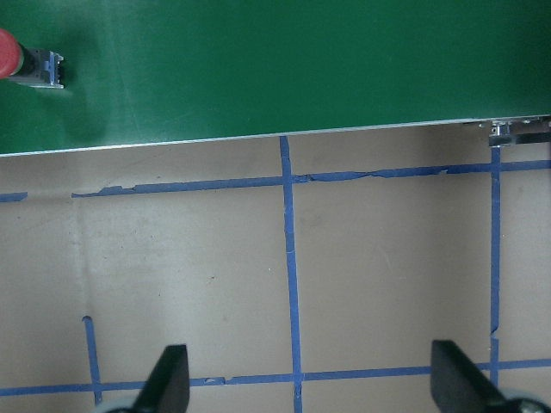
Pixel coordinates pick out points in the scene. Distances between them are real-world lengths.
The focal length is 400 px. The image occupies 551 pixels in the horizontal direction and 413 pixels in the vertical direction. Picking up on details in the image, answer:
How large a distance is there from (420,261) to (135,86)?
0.361 meters

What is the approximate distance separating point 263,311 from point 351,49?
0.999 feet

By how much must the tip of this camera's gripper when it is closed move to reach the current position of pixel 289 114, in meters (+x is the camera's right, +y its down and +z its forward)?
(-0.002, -0.144, 0.215)

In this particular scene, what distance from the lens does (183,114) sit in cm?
37.5

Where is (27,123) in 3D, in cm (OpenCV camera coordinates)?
(-24.1, -7.7, 37.8)

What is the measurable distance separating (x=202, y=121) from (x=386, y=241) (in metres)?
0.248

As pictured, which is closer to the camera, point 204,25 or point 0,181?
point 204,25

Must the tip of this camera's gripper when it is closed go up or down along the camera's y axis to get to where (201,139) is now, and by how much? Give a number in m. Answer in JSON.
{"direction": "up", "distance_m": 0.121}

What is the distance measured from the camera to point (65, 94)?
0.375 metres

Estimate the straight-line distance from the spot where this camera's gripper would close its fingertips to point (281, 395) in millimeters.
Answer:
370

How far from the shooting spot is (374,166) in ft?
1.488

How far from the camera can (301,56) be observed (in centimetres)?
37.0

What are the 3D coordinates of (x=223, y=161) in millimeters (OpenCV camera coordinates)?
(-65, -49, 454)

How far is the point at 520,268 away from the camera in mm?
466

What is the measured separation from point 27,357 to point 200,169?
31.5cm

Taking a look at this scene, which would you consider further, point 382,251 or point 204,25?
point 382,251

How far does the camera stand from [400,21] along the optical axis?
367 mm

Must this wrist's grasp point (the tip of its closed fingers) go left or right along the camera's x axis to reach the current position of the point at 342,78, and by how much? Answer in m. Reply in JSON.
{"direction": "right", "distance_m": 0.047}

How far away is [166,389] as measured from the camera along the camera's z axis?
0.117 meters

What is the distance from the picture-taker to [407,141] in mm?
450

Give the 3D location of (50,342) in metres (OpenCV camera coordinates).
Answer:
(-0.278, 0.168, 0.479)

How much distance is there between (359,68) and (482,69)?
115mm

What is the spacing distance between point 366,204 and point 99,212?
0.309 meters

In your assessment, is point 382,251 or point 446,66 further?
point 382,251

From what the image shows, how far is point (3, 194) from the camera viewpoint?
0.459 meters
